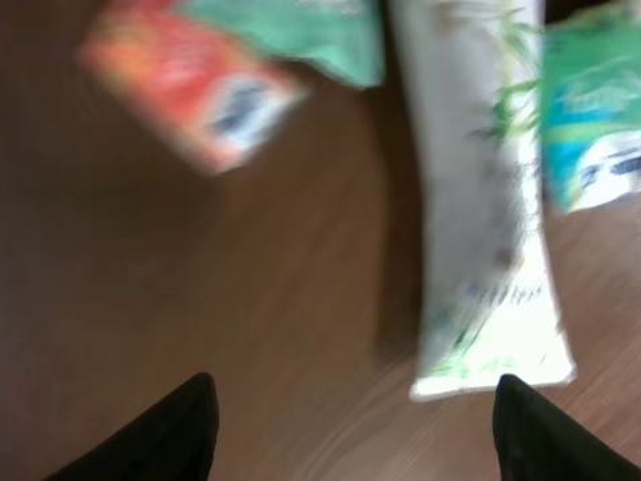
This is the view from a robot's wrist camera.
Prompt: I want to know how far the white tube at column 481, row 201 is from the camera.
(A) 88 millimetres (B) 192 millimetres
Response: B

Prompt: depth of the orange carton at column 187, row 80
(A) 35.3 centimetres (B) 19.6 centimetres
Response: B

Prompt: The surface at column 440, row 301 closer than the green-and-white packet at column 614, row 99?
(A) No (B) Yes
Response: A

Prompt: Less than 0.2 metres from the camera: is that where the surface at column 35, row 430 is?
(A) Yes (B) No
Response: B

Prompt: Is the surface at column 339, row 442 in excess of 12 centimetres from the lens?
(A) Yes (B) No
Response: A

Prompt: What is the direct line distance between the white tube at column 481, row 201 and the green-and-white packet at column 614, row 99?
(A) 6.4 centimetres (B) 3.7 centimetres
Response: A

